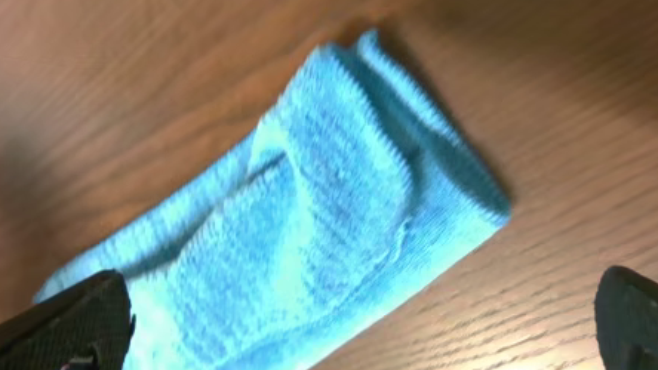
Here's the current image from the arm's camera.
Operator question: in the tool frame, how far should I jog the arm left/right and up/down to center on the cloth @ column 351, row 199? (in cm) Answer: Left 0.2 cm, then down 3.1 cm.
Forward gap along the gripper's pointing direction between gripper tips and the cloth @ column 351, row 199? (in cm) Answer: 8.7 cm.
